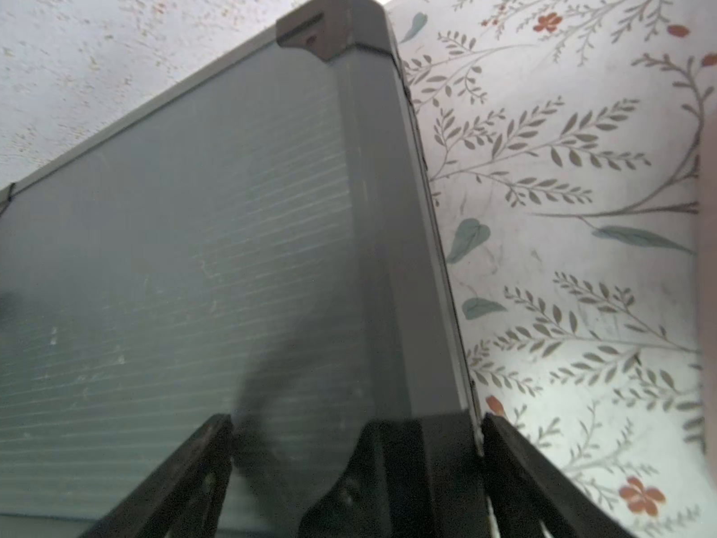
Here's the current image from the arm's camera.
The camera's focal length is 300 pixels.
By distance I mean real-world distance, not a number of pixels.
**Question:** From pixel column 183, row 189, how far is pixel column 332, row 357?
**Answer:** My estimate is 4.1 inches.

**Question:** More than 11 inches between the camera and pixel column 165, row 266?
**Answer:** no

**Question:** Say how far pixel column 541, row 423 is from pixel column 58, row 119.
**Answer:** Around 21.7 inches, point to point.

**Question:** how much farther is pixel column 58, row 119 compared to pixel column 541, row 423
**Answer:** Something like 7.9 inches.

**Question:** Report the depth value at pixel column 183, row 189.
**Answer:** 5.4 inches from the camera.

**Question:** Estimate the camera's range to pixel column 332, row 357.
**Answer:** I'd say 3.7 inches.

